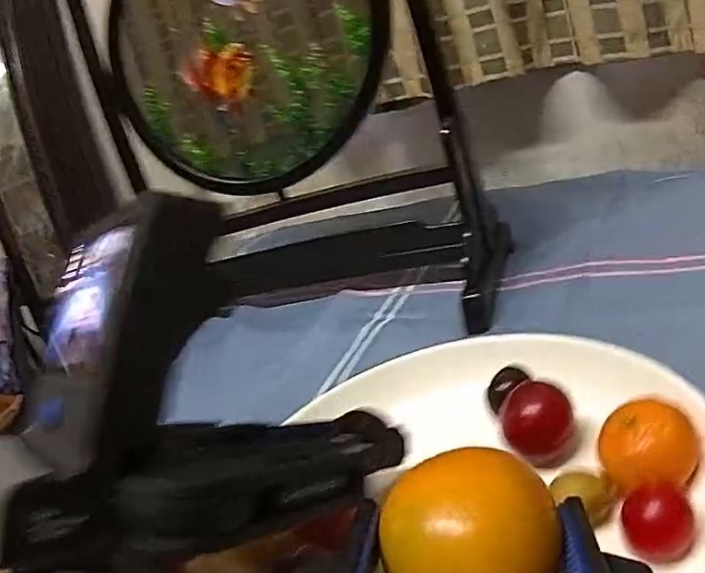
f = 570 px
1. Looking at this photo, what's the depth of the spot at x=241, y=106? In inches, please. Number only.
19.2
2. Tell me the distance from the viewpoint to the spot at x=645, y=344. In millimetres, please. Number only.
302
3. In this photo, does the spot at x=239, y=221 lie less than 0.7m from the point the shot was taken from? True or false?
true
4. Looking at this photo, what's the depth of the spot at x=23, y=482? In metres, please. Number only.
0.117
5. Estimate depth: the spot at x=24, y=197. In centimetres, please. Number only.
158.9
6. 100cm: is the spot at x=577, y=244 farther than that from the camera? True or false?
false
